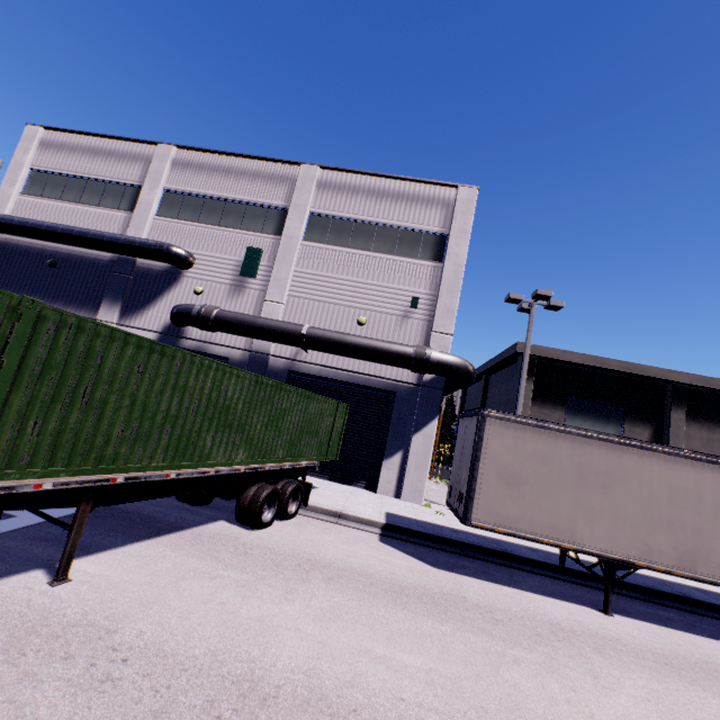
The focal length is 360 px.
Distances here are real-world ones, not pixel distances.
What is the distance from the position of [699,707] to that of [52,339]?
1053 centimetres

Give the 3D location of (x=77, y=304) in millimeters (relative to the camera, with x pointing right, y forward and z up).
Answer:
(-14196, 18062, 2794)

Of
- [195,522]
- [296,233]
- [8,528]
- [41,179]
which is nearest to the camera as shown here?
[8,528]

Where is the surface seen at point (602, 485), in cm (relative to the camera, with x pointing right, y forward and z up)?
(576, 855, -298)

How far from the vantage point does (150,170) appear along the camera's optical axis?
1897 centimetres

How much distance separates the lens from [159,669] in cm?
392

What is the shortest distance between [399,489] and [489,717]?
36.6 feet

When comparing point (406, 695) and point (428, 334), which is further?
point (428, 334)

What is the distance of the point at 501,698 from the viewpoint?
15.3 feet

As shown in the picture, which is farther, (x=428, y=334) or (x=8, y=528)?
(x=428, y=334)

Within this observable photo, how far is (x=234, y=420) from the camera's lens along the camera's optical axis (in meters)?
7.96

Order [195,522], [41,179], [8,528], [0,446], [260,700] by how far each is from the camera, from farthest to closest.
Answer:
[41,179], [195,522], [8,528], [0,446], [260,700]

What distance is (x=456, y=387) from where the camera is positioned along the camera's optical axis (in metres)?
16.9

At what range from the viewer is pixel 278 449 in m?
9.77

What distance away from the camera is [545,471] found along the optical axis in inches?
342

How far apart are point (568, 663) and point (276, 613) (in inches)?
189

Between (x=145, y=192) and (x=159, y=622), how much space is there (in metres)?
20.4

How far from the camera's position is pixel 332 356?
54.6ft

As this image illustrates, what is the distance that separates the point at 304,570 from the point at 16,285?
2166cm

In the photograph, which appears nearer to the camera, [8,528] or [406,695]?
[406,695]

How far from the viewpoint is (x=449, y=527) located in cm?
1222

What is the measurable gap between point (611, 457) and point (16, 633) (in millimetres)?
10916

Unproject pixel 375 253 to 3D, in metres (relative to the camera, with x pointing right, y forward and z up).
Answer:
(0.73, 17.42, 5.14)
